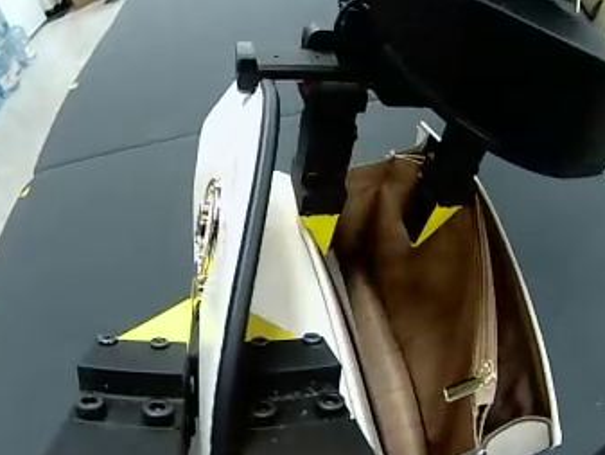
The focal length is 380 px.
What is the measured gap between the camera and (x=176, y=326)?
3.76 inches

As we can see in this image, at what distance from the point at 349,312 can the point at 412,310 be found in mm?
45

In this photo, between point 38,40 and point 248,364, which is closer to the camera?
point 248,364

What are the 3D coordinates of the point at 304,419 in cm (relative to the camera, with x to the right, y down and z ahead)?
(0.3, 4.0, 7.3)

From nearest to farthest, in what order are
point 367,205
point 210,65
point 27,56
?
point 367,205 → point 210,65 → point 27,56

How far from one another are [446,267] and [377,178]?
0.069m

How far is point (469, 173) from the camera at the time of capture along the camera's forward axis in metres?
0.180

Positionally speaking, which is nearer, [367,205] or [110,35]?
[367,205]

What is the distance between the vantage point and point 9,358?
0.264m

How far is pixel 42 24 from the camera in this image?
3501 millimetres

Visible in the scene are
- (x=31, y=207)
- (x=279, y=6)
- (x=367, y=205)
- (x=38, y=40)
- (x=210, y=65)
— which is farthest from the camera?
(x=38, y=40)

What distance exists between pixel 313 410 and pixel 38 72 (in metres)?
3.637

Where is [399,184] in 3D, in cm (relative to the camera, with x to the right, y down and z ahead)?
(6.1, -2.5, 23.0)

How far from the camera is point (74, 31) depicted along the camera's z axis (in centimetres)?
304.6

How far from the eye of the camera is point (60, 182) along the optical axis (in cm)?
40.7

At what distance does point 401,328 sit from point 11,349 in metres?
0.337

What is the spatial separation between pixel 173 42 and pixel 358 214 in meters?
0.554

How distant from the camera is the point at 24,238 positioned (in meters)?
0.353

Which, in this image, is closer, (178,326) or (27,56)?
(178,326)

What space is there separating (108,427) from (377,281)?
0.741 ft

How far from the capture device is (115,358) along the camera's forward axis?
76 mm

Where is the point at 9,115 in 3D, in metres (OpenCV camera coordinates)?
(-2.167, -0.789, 2.138)

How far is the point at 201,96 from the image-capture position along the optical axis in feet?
1.583
